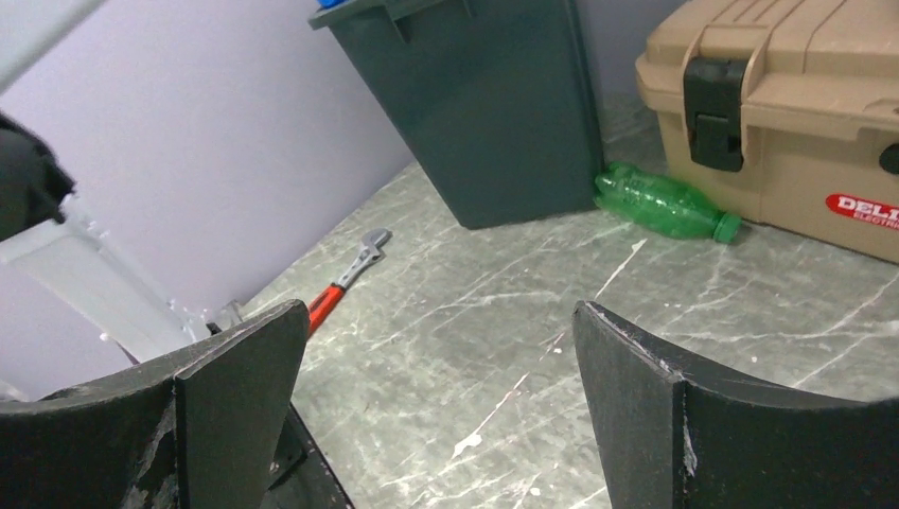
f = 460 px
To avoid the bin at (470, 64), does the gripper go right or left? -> left
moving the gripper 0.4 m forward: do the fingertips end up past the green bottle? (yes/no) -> yes
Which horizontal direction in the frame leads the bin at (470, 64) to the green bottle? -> right
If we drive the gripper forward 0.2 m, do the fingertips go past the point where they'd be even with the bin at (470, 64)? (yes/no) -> no
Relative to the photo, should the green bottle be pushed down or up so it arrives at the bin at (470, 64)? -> up
